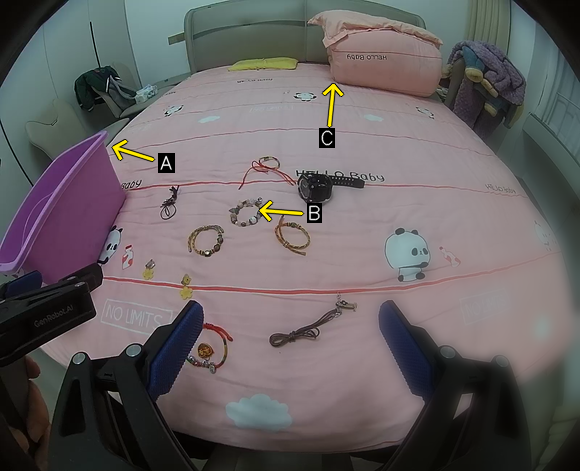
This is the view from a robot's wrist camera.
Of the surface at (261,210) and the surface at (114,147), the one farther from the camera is the surface at (114,147).
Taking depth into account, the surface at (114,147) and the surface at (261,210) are 78.7 centimetres apart.
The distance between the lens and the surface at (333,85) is 91.0 centimetres.
